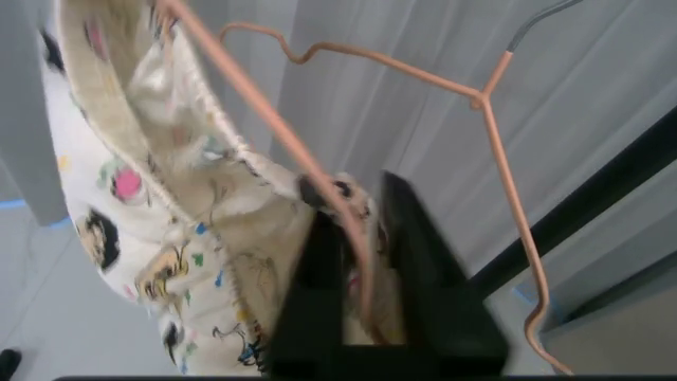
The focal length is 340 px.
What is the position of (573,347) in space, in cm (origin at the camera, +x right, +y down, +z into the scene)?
(84.1, 54.7, 118.6)

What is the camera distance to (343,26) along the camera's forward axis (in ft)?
2.14

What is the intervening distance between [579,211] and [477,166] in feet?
2.52

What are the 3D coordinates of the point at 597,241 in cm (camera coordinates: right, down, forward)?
(90.1, 17.1, 115.9)

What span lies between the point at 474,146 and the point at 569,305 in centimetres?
91.5

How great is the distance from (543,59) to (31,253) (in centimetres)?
140.7

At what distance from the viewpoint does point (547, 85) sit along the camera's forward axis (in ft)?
2.50

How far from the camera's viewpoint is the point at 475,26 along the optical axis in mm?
651

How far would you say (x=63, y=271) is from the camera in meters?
0.96

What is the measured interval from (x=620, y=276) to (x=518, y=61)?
97.8cm

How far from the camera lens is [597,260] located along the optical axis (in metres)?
1.23

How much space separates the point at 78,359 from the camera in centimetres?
84.6

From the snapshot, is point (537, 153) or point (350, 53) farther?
point (537, 153)

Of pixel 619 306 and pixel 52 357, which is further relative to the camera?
pixel 619 306

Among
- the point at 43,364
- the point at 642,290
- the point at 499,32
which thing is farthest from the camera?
the point at 642,290

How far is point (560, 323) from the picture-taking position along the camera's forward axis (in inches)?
51.62

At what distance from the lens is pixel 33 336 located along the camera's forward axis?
849mm

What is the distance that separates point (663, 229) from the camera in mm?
1036

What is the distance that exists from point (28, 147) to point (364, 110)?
83.7cm

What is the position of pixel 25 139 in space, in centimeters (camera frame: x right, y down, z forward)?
(-75.4, -12.9, 82.5)

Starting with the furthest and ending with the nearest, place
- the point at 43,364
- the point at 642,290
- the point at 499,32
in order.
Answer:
the point at 642,290 > the point at 43,364 > the point at 499,32

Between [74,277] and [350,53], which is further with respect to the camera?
[74,277]

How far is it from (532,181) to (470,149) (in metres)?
0.24
